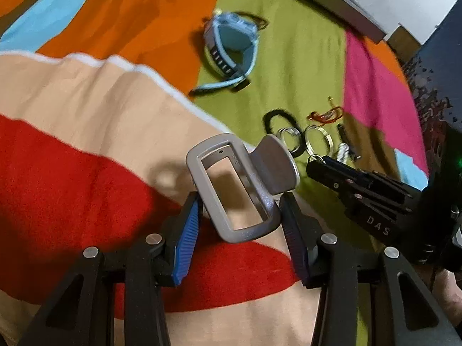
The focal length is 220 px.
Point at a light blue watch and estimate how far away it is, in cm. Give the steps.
Position in the image: (230, 44)
Opposite edges: (206, 50), (256, 60)
Size in pixels = √((256 - 206)² + (60 - 50)²) = 51 px
Physical size ≈ 5.1 cm
Distance from the camera = focal length × physical size / size in pixels = 220 × 5.1 / 51 = 22.0 cm
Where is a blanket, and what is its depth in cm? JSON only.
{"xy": [67, 108], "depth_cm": 12.2}
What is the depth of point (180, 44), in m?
0.193
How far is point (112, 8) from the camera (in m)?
0.185
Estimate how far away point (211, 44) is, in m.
0.200
